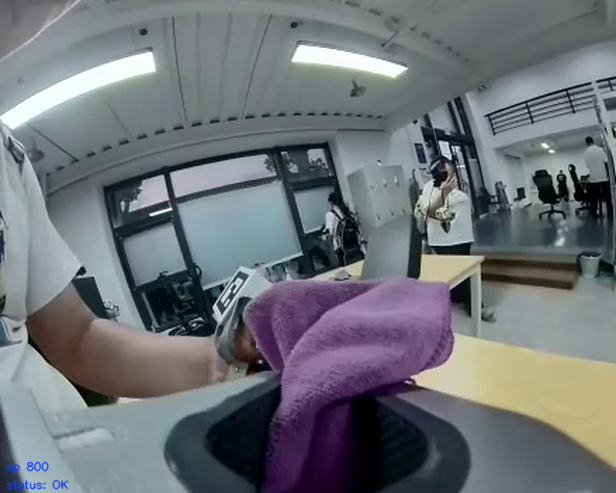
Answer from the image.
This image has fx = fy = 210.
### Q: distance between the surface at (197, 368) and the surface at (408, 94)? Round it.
approx 4.0 m

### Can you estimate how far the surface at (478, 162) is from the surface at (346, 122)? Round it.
It's about 5.3 m.

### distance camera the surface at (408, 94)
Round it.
It's roughly 2.8 m from the lens.

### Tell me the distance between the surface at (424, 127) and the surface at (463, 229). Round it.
About 4.2 m, straight-line.

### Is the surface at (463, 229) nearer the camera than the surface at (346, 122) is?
yes

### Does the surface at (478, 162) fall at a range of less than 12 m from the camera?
yes

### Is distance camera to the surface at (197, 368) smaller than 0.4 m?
yes

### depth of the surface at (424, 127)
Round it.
That's 4.5 m.

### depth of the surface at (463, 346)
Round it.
0.5 m or so.

